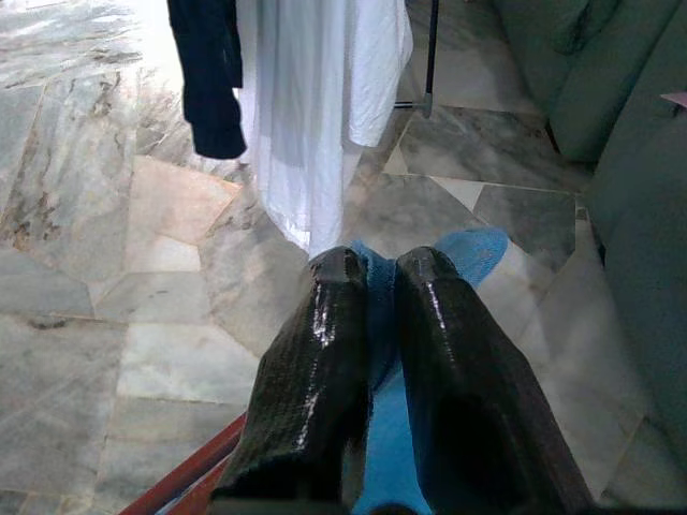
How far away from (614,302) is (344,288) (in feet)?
3.19

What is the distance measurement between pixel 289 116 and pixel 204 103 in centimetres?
15.3

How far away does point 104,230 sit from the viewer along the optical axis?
1.01m

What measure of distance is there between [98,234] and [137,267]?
152mm

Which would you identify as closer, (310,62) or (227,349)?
(310,62)

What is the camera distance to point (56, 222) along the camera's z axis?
102.5cm

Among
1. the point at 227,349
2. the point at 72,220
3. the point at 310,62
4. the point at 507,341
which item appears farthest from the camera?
the point at 72,220

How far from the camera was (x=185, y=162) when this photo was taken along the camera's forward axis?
1.13 m

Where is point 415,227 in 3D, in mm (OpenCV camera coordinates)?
(162, -59, 975)

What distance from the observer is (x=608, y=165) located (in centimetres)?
85.3

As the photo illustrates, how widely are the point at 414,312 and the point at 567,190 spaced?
109.5cm

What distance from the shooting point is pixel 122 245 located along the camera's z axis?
3.222 feet

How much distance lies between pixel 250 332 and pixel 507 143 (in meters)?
0.80

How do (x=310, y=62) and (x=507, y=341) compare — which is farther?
(x=310, y=62)

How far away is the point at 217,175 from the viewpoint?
1101 millimetres

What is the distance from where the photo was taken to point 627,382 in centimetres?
80.5

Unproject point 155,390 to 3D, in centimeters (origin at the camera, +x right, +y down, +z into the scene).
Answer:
(-34.9, 25.1, 79.9)

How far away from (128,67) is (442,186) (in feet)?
3.56

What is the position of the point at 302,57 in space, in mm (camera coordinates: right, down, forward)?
(-59, -277, 608)

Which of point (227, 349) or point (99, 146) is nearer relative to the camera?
point (227, 349)

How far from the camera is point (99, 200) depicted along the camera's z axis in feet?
3.48

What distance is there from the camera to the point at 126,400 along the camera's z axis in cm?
79.2

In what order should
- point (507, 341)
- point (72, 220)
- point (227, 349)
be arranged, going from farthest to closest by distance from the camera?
point (72, 220) > point (227, 349) > point (507, 341)
